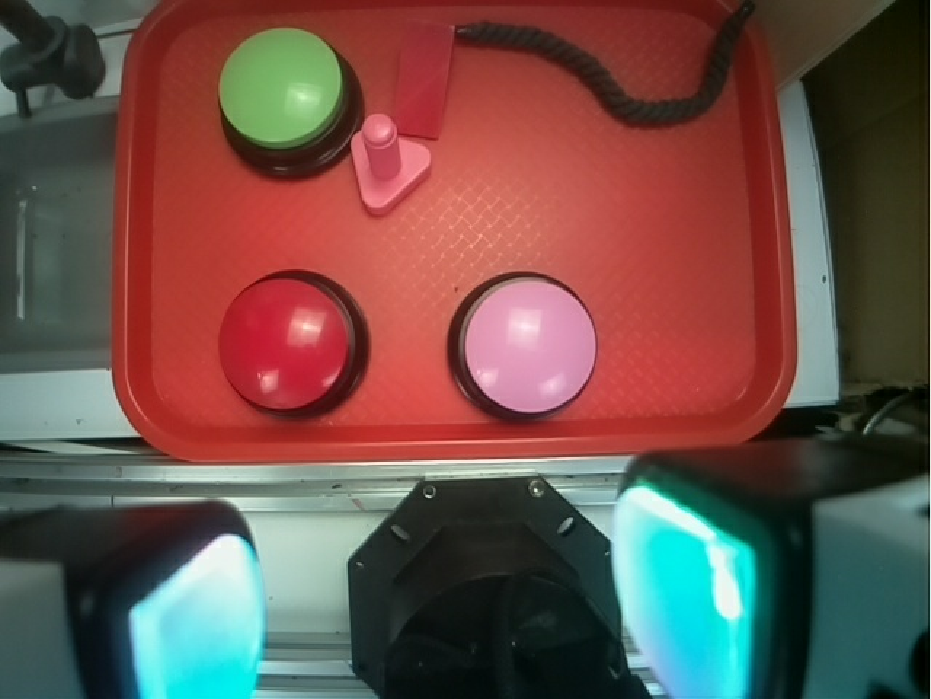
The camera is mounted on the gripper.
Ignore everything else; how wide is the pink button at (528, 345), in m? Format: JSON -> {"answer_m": 0.073}
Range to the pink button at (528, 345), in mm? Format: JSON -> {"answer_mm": 257}
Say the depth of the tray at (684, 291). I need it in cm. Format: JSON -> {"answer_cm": 29.4}
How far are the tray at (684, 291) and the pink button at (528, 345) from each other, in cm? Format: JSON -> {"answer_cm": 11.6}
